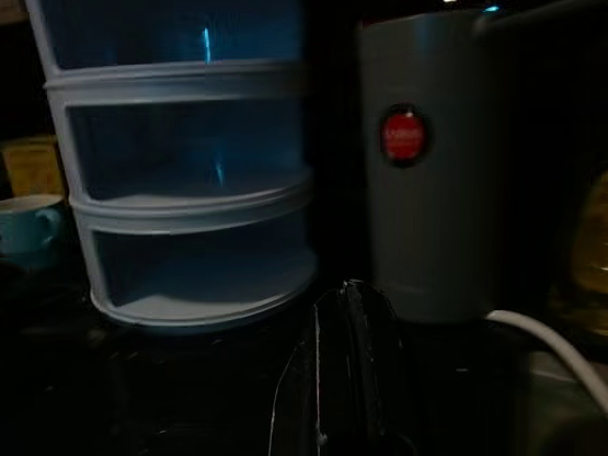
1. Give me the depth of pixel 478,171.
0.331 metres
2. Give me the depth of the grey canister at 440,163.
0.328 metres
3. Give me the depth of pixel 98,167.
0.382 metres
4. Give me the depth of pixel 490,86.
0.312 metres
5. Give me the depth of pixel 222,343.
0.372 metres
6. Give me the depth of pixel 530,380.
0.339 metres
